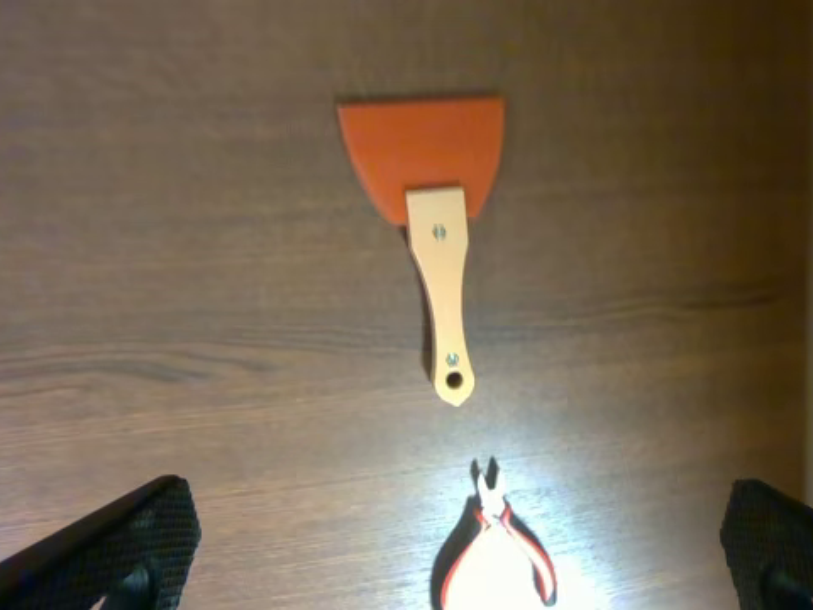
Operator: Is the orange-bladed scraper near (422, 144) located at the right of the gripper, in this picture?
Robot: no
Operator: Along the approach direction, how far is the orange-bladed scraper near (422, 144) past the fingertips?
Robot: 26.5 centimeters
